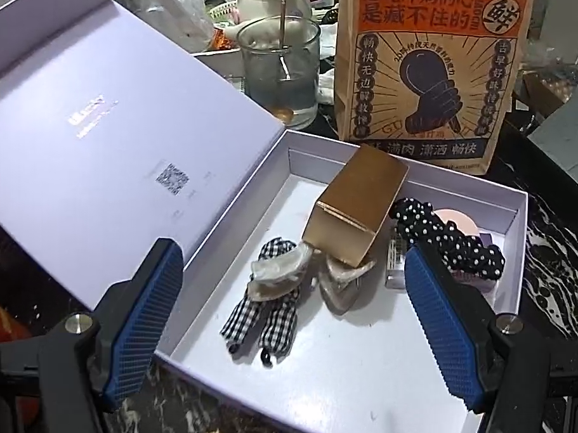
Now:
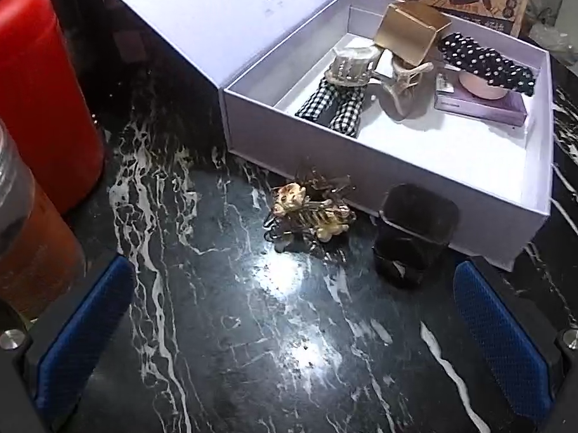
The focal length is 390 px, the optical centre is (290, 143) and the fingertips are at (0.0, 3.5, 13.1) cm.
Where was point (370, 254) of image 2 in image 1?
out of view
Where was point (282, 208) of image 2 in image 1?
out of view
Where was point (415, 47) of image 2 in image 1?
[353, 244]
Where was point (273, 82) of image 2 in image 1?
[188, 303]
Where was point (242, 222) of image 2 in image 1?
out of view
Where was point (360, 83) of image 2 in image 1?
[290, 288]
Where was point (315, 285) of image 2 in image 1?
out of view
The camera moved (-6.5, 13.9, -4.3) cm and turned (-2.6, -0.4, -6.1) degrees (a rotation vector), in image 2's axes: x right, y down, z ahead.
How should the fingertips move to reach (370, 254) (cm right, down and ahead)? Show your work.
Match in image 1: out of view, so can't triangulate
Estimated depth ≈ 23.5 cm
Right of the camera ≈ 5.1 cm
Down from the camera ≈ 7.0 cm
Offset = (right, down, depth) - fingertips = (5.1, 7.0, 23.5) - (0.0, 3.5, 13.1) = (5.1, 3.5, 10.4) cm
Between the fingers? no
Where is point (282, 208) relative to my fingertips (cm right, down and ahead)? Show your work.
Match in image 1: out of view, so can't triangulate
Estimated depth ≈ 22.8 cm
Right of the camera = (x - centre x) × depth / focal length = (282 - 290) × 22.8 / 390 = -0.5 cm
Down from the camera = (y - centre y) × depth / focal length = (208 - 143) × 22.8 / 390 = 3.8 cm
Offset = (right, down, depth) - fingertips = (-0.5, 3.8, 22.8) - (0.0, 3.5, 13.1) = (-0.5, 0.3, 9.7) cm
Between the fingers? no
